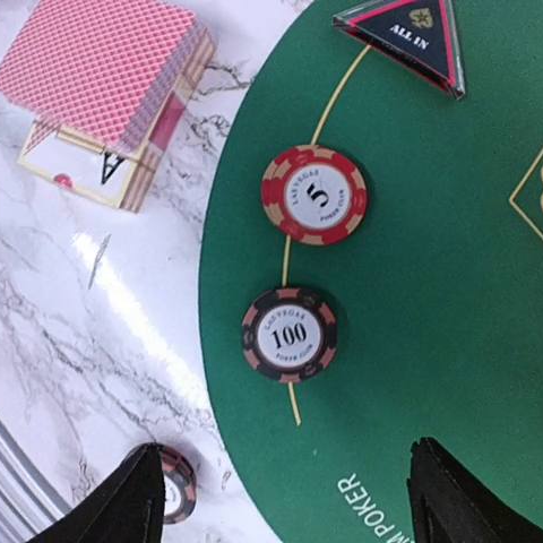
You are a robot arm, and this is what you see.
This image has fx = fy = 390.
Q: How far left/right must the TCP travel to sit in line with the black triangular button @ x=411, y=40?
A: Right 60 mm
Q: how much distance between gripper fingers and the red-backed card deck @ x=101, y=69
A: 157 mm
Q: What's the z-distance of the black triangular button @ x=411, y=40 from the camera?
A: 157 mm
